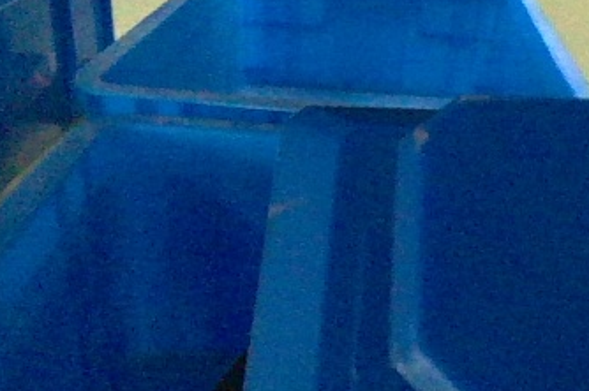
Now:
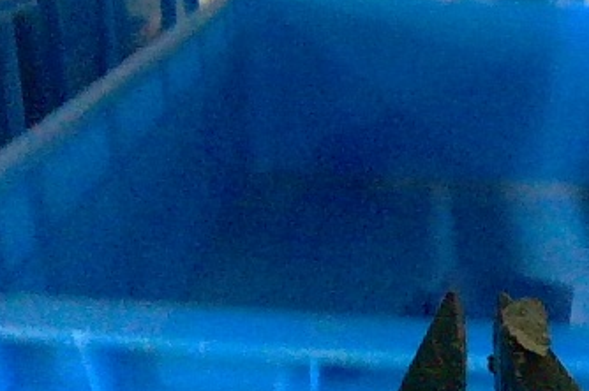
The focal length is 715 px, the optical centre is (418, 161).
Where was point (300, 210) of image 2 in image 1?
out of view
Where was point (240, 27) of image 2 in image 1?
[98, 184]
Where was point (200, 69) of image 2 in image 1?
out of view
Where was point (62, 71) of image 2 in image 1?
out of view
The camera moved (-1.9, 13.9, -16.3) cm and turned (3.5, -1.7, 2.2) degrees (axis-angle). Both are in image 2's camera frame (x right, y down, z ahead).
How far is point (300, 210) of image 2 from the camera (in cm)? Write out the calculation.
In image 1: out of view, so can't triangulate
Estimated depth ≈ 54.5 cm
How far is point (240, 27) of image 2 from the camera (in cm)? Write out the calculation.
In image 1: (98, 184)
Lens distortion: small
Corrected for the turn = (98, 184) rotated by (-3.5, 1.7, -2.2) degrees = (124, 239)
Shift in y = 239 − 27 = 212 px
Pixels from centre = 239 − 161 = 78 px
Depth = (focal length × move down − pixels from centre × move ahead) / shift = (715 × 13.9 − 78 × (-16.3)) / 212 = (9938.5 − (-1271.4)) / 212 = 11209.9 / 212 = 52.9 cm
